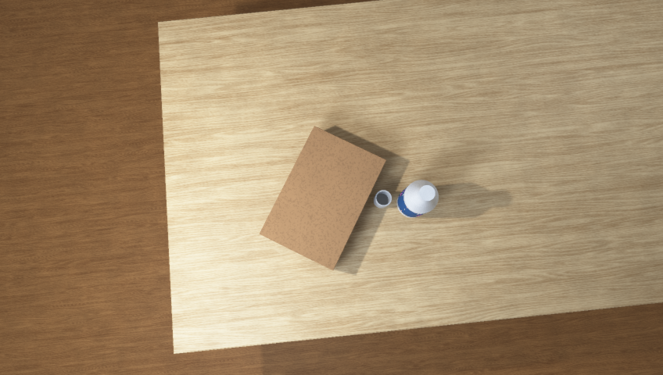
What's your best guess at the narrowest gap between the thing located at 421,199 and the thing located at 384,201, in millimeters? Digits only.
17
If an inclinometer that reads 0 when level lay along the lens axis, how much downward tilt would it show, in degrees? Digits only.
82
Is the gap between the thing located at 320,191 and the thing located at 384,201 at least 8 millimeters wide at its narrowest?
Yep.
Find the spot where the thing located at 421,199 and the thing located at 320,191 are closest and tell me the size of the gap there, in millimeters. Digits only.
60
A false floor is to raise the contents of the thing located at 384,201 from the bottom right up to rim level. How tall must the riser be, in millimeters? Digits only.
35
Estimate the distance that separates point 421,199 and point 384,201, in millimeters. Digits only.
159
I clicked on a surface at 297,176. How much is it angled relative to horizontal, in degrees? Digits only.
0
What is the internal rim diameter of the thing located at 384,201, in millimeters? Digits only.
30
